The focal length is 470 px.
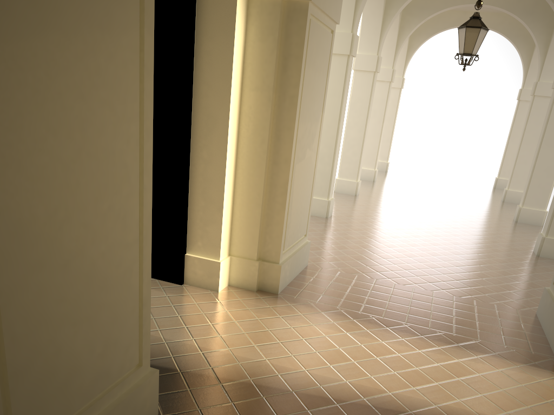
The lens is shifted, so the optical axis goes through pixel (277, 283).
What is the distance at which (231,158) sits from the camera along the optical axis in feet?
19.6

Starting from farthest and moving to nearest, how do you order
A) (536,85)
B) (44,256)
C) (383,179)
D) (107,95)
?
(383,179) → (536,85) → (107,95) → (44,256)

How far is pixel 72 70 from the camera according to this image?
7.61 feet

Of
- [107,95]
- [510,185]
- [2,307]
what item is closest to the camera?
[2,307]

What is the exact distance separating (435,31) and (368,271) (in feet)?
52.7

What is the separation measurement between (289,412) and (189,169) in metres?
3.43

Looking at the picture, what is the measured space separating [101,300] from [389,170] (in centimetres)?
2120

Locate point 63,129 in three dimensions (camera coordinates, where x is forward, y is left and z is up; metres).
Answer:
(2.35, 1.06, 0.76)

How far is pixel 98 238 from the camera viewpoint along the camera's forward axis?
2778 millimetres

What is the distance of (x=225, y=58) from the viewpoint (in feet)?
17.9

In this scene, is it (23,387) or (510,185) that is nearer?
(23,387)

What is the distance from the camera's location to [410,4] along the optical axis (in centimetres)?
1609

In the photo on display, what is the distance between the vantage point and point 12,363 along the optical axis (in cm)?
236

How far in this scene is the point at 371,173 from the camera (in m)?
18.2

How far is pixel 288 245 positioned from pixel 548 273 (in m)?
5.47

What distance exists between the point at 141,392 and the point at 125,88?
211 centimetres

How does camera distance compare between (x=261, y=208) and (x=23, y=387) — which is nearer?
(x=23, y=387)

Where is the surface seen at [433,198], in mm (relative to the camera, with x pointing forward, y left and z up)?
(16019, -5277, 2876)

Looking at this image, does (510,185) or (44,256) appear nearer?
(44,256)

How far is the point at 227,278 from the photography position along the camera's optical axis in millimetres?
6593

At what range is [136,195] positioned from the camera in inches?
120

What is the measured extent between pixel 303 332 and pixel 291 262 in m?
1.57

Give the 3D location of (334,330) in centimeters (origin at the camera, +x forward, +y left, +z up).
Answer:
(569, -69, -57)
